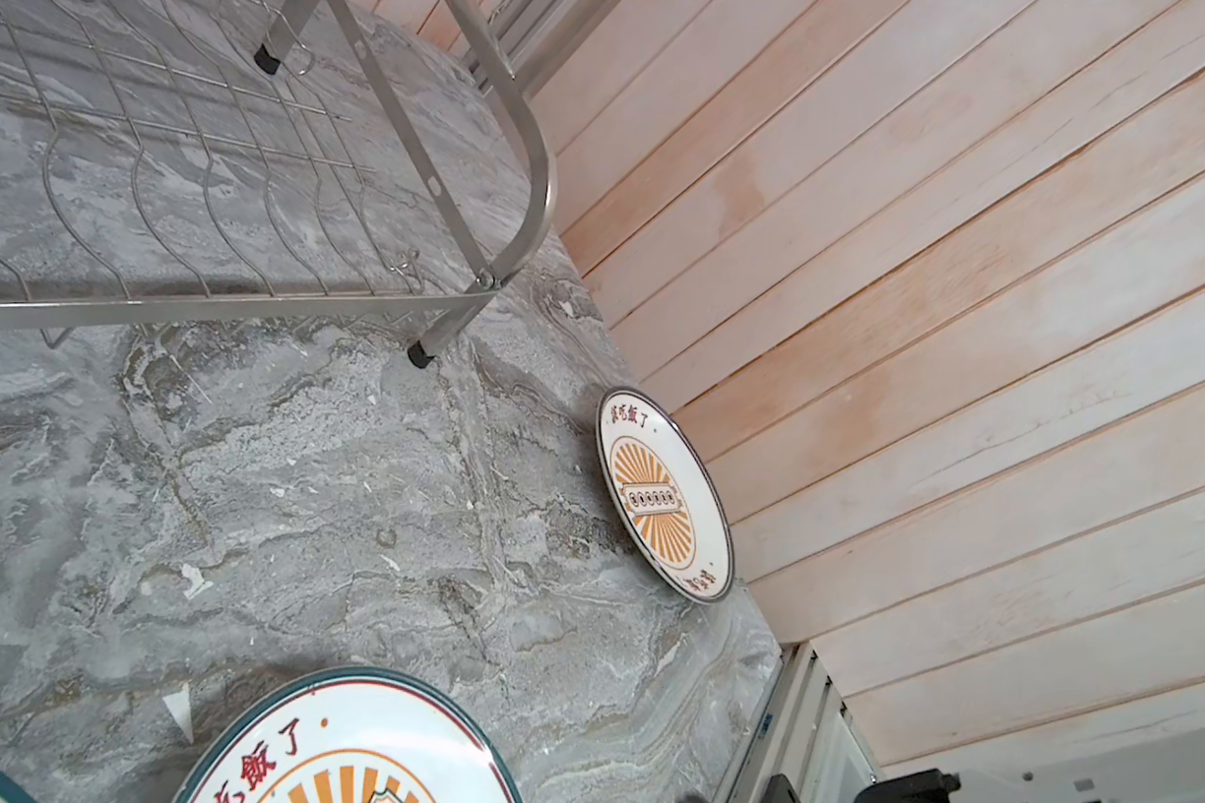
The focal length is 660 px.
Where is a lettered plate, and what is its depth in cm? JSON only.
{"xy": [663, 492], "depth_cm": 60.5}
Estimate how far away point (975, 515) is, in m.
0.63
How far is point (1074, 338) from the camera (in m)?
0.57
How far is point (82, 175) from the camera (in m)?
0.31
